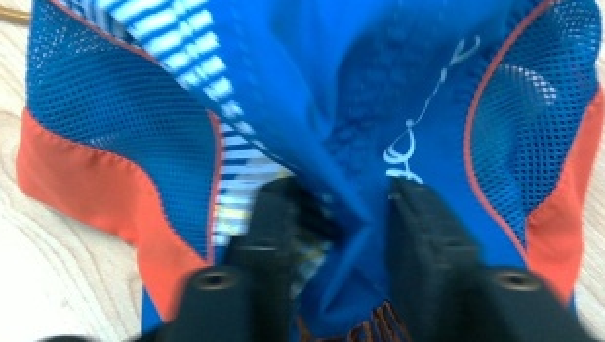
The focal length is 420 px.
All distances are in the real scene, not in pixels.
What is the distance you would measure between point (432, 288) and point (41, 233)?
160 mm

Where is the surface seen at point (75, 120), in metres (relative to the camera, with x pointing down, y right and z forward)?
(-0.014, -0.062, 0.117)

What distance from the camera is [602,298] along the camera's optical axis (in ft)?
0.517

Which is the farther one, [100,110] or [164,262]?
[164,262]

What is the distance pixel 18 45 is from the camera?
7.62 inches

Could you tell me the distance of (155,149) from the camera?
0.123 m

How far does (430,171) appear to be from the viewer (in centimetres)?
10.7

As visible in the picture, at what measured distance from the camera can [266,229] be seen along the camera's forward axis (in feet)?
0.259

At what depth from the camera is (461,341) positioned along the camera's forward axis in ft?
0.240

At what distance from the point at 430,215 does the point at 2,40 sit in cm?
20.7

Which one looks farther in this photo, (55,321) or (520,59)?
(55,321)

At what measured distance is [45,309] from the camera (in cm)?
16.1

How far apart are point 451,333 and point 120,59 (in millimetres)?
94

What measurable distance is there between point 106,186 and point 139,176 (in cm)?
2.1

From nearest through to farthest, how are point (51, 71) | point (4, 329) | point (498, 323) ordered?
point (498, 323) < point (51, 71) < point (4, 329)

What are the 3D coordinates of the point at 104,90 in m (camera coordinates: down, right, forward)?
(-0.021, -0.051, 0.110)

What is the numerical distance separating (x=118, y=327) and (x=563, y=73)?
171 millimetres

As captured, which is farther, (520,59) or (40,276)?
(40,276)

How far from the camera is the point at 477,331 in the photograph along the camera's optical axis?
0.067 m

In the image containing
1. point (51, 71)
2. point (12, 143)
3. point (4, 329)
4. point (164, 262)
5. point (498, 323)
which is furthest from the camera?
point (12, 143)

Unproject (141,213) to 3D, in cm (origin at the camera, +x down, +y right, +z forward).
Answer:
(1.5, -5.5, 14.3)

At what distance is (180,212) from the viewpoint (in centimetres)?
12.5
